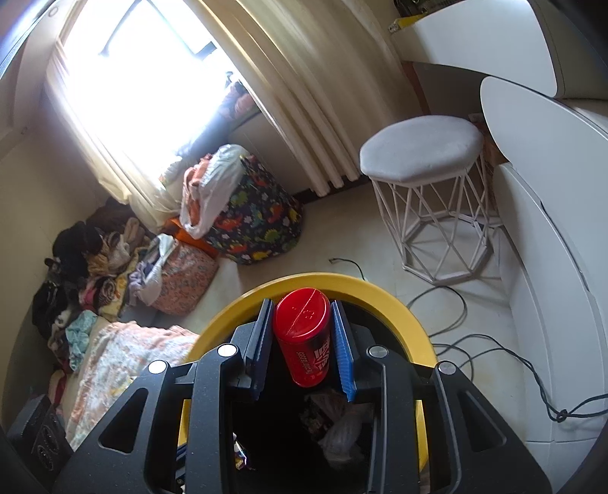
Going by depth from the camera, is the spot at <178, 77> the nearer one relative to the spot at <334, 51>? (yes/no)
No

farther from camera: the spot at <276, 408> than the spot at <268, 126>? (yes/no)
No

The spot at <210, 310> is how far from the camera (mm)? Digits only.
1265

